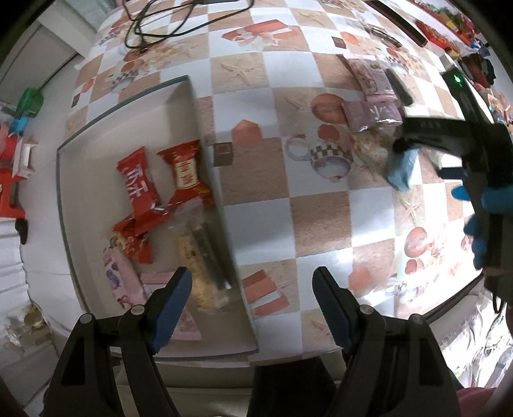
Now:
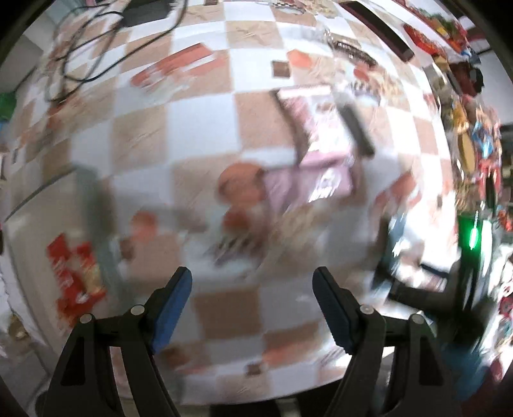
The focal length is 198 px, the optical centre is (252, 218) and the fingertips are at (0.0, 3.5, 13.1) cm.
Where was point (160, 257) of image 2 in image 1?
[263, 157]
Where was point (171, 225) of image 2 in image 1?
[273, 131]
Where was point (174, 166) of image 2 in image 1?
[274, 91]
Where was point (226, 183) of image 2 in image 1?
[317, 106]
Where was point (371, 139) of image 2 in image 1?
[407, 93]
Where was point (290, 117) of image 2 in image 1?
[353, 71]
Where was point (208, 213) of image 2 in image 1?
[305, 126]
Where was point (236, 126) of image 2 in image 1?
[318, 72]
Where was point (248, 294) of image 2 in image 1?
[342, 195]
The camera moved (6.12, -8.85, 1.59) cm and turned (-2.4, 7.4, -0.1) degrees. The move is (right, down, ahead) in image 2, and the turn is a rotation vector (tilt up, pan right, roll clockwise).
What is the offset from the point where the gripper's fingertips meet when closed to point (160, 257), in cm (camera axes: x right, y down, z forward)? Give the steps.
Same point in image 1: (263, 157)
Lens distortion: small
Corrected for the turn = (263, 157) rotated by (2.4, -7.4, 0.1) degrees = (237, 148)
Shift in y = 148 - 257 = -109 px
Pixels from centre = 148 - 218 = -70 px
Depth = (focal length × move down - pixels from centre × move ahead) / shift = (198 × (-8.85) - (-70) × 1.59) / (-109) = (-1752.3 - (-111.3)) / (-109) = -1641 / (-109) = 15.1 cm
Right of the camera ≈ -7.7 cm
Down from the camera ≈ 3.2 cm
From the fingertips = (right, down, depth) - fingertips = (-7.7, 3.2, 15.1) - (0.0, 3.5, 13.1) = (-7.7, -0.3, 2.0) cm
Between the fingers? no
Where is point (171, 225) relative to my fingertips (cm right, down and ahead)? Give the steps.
Same point in image 1: (273, 131)
Lens distortion: too large to triangulate
Estimated depth ≈ 14.5 cm
Right of the camera ≈ -6.3 cm
Down from the camera ≈ 0.5 cm
From the fingertips = (right, down, depth) - fingertips = (-6.3, 0.5, 14.5) - (0.0, 3.5, 13.1) = (-6.3, -3.0, 1.4) cm
Between the fingers? no
